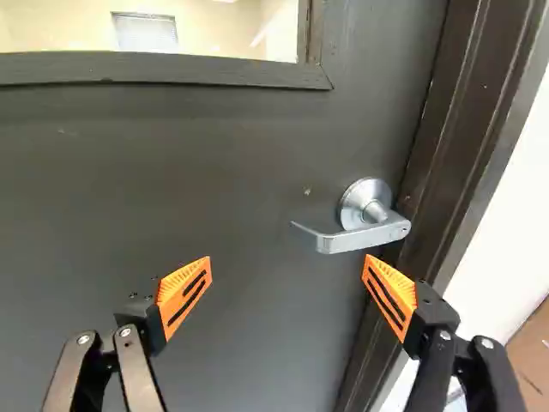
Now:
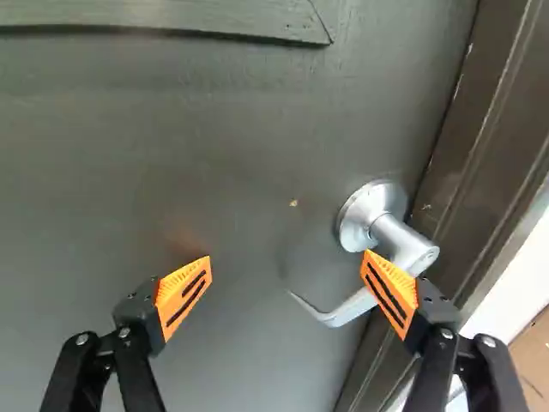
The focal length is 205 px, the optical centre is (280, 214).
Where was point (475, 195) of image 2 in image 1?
[439, 187]
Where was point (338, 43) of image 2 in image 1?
[336, 88]
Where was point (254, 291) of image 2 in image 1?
[276, 259]
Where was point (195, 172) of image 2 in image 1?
[245, 167]
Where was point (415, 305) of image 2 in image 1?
moved
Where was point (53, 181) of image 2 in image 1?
[165, 170]
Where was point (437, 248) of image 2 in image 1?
[409, 223]
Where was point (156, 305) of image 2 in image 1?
moved
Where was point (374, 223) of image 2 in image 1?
[366, 208]
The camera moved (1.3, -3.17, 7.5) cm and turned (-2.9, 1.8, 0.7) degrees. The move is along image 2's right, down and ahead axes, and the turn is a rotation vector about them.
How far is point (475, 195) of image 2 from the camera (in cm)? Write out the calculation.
In image 1: (439, 187)
Lens distortion: small
Corrected for the turn = (439, 187) rotated by (2.9, -1.8, -0.7) degrees = (430, 175)
Disparity in x = 430 − 475 = -45 px
Pixels from centre = 430 − 280 = 150 px
Depth = (focal length × move right − pixels from centre × move ahead) ÷ disparity = (205 × 1.3 − 150 × 7.5) ÷ (-45) = (266.5 − 1125) ÷ (-45) = -858.5 ÷ (-45) = 19.1 cm
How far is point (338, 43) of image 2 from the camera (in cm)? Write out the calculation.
In image 1: (336, 88)
Lens distortion: small
Corrected for the turn = (336, 88) rotated by (2.9, -1.8, -0.7) degrees = (329, 74)
Disparity in y = 74 − 43 = 31 px
Pixels from centre = 74 − 214 = -140 px
Depth = (focal length × move down − pixels from centre × move ahead) ÷ disparity = (205 × (-3.17) − (-140) × 7.5) ÷ 31 = (-649.85 − (-1050)) ÷ 31 = 400.15 ÷ 31 = 12.9 cm
